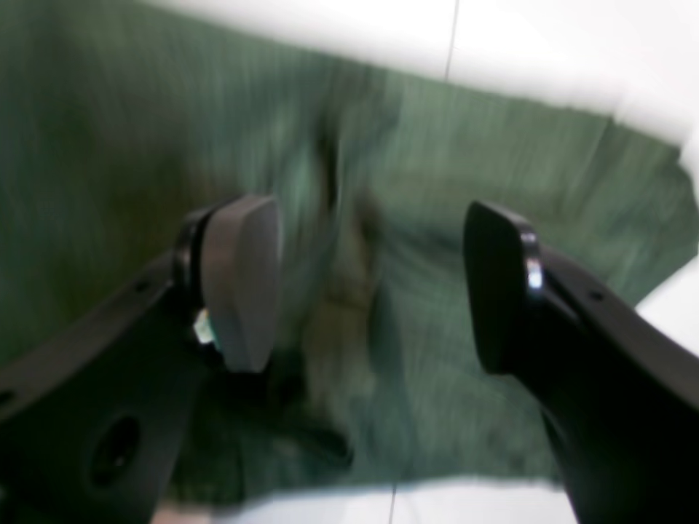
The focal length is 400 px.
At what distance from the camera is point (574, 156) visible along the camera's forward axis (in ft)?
0.75

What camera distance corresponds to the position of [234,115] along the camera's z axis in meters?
0.20

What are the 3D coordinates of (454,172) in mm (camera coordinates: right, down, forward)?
(58, -49, 216)

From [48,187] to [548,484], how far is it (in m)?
0.31

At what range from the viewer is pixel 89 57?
0.18 meters

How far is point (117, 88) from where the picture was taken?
18.8cm

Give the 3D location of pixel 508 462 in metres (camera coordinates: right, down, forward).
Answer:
(0.091, 0.114, 0.222)

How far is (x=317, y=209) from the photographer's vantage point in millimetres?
203

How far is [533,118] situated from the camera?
223 millimetres

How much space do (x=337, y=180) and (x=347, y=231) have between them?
0.03 meters

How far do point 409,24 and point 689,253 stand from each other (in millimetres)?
223

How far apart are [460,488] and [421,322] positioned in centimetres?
10.3

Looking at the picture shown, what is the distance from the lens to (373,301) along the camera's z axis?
20.8 cm

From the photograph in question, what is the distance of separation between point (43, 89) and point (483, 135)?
0.703ft

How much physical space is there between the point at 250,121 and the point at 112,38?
0.07 metres

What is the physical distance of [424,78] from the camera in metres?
0.21

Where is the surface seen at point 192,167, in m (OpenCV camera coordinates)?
(-0.075, -0.045, 0.195)

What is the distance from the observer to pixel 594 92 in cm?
22.9
